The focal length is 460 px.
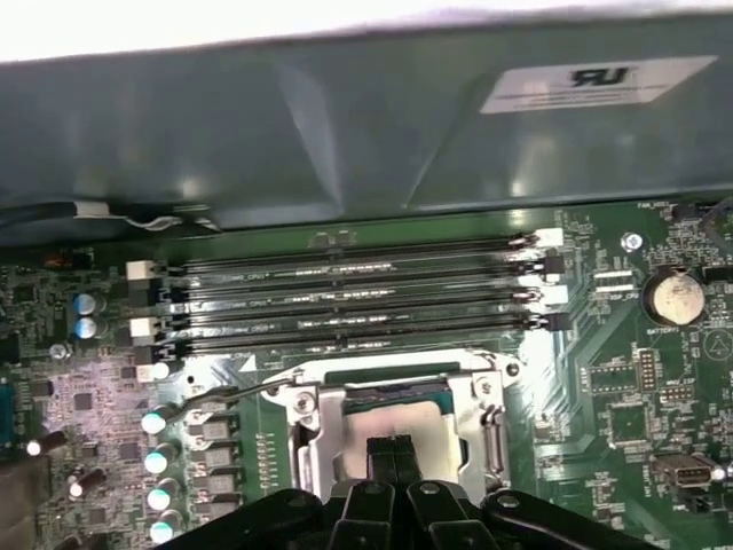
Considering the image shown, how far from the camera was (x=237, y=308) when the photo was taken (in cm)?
17.7

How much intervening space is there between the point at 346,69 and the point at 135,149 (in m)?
0.052

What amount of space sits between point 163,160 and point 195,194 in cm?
3.3

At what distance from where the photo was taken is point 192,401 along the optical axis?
176 mm

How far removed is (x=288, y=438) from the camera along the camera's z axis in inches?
6.99

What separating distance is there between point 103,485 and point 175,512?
1.20 inches

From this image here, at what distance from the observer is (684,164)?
0.131m

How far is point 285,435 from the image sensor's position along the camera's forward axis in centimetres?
17.8

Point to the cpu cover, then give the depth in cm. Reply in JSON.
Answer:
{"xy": [316, 418], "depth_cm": 17.4}

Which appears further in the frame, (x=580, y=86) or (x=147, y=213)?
(x=147, y=213)

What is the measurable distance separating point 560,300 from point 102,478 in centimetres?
18.6

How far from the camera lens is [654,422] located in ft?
0.590

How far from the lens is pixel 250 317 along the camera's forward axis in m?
0.177

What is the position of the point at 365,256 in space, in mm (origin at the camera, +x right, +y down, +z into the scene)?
(1, -9, 177)

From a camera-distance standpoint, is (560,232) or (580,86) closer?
(580,86)

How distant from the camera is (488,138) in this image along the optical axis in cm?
9.3

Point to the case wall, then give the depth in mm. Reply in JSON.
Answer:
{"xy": [368, 126], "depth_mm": 82}

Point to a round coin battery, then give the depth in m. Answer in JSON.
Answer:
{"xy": [672, 295], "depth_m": 0.175}

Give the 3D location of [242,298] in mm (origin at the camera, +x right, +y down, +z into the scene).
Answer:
(-47, 7, 177)

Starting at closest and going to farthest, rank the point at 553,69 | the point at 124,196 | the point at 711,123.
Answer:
the point at 553,69 → the point at 711,123 → the point at 124,196

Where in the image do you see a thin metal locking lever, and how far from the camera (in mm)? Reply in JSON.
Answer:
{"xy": [235, 392], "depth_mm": 177}
